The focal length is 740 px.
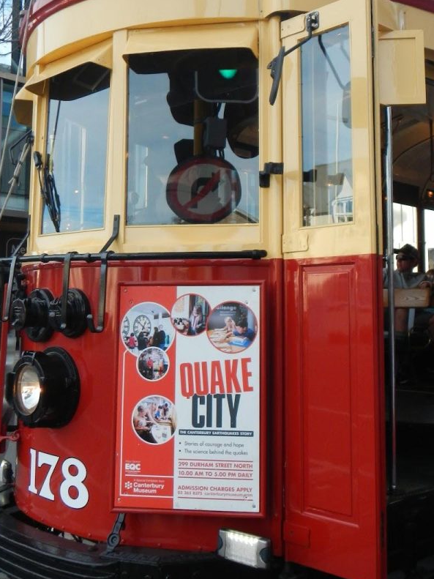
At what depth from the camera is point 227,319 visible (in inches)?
117

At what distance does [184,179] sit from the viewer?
322 centimetres

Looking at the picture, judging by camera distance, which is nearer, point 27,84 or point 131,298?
point 131,298

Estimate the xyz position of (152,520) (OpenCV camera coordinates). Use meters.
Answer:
(-0.26, 0.93, 3.07)

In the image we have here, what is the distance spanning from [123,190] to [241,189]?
0.51 metres

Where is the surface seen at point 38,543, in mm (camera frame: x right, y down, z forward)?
(-727, 1032, 3132)

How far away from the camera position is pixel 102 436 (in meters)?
3.17

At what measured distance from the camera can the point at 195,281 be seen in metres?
3.01

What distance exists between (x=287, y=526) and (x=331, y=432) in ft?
1.42

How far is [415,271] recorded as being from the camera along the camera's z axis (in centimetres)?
672

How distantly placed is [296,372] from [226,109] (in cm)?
117

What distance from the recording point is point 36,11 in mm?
3731

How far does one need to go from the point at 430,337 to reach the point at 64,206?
137 inches

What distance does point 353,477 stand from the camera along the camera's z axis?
279cm

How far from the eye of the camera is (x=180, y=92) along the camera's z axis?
3227 mm

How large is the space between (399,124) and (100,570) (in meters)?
3.84

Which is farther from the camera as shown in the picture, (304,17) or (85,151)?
(85,151)

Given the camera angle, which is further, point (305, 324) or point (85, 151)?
point (85, 151)

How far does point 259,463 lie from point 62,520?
3.21 ft

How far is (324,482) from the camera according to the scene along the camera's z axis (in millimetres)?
2893

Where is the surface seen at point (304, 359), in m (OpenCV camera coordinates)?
(0.34, 0.28, 2.96)
